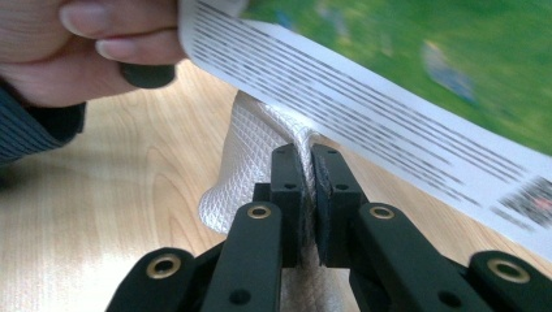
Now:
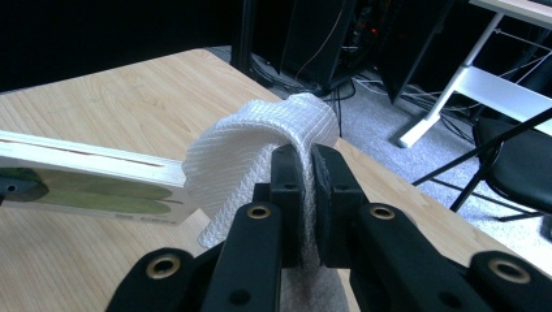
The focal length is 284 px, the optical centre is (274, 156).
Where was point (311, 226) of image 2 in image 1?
moved
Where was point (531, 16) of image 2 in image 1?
out of view
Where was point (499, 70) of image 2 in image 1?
out of view
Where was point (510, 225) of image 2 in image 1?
out of view
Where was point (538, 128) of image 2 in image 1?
out of view
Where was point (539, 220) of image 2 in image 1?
out of view
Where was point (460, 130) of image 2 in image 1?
out of view
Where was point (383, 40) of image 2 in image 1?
out of view
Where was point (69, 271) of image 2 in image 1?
hidden
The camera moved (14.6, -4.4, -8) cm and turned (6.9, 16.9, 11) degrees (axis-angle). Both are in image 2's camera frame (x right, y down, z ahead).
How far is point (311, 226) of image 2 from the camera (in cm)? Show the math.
Same point in image 1: it moved, so can't triangulate
Estimated depth ≈ 8.9 cm
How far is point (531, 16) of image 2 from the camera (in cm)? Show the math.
Same point in image 1: out of view, so can't triangulate
Estimated depth ≈ 97.6 cm
